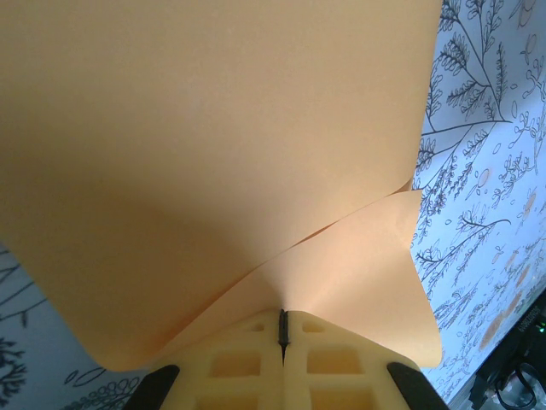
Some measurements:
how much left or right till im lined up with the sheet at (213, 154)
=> Left: 1.4 centimeters.
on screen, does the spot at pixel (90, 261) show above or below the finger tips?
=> Above.
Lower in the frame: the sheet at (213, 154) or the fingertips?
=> The fingertips.
